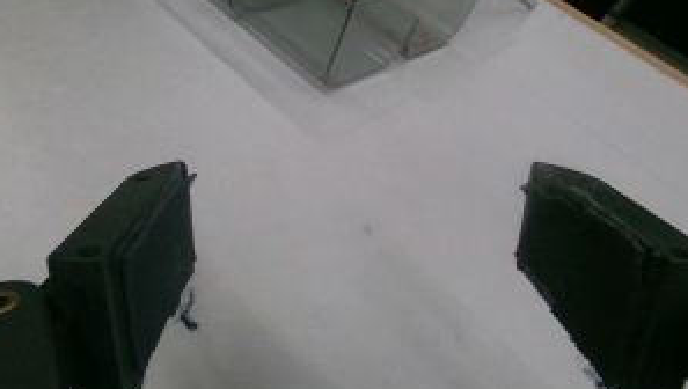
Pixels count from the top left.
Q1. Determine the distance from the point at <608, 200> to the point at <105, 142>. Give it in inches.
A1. 5in

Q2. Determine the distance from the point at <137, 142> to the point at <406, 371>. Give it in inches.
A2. 4in

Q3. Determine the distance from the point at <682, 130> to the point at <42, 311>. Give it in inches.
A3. 14in

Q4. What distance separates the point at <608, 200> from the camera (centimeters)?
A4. 9cm

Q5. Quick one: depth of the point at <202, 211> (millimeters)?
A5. 150mm

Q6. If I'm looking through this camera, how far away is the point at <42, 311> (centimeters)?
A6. 6cm

